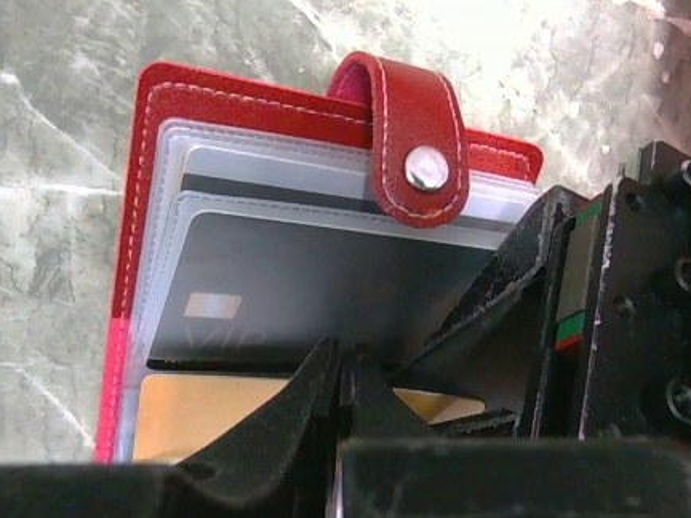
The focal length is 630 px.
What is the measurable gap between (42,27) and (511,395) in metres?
0.133

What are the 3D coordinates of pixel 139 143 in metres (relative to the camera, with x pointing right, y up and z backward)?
(-0.041, 0.023, -0.126)

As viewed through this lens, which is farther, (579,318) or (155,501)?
(579,318)

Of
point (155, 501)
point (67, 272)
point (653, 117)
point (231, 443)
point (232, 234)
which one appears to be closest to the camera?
point (155, 501)

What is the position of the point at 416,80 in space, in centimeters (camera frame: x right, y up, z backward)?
(1.5, 3.8, -13.4)

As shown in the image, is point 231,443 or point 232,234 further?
point 232,234

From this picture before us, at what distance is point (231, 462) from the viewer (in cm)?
7.8

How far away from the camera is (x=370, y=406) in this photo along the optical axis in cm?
9.9

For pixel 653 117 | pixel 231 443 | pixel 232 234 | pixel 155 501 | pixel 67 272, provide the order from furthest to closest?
1. pixel 653 117
2. pixel 67 272
3. pixel 232 234
4. pixel 231 443
5. pixel 155 501

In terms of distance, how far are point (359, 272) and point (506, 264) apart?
0.103ft

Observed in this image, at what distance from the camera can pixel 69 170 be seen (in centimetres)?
13.6

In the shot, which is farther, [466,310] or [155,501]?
[466,310]

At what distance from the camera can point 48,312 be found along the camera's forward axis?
0.473 feet

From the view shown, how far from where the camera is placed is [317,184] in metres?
0.126

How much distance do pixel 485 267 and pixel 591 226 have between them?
4.0 cm

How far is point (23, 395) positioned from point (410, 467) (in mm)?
141

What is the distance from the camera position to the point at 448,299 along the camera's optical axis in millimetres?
150

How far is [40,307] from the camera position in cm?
14.3

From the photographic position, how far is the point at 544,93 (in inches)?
6.65

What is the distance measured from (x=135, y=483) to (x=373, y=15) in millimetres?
133

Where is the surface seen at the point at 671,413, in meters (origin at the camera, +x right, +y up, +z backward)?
(0.043, -0.021, -0.081)

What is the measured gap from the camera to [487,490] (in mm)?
32

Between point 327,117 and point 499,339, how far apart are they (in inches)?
2.43
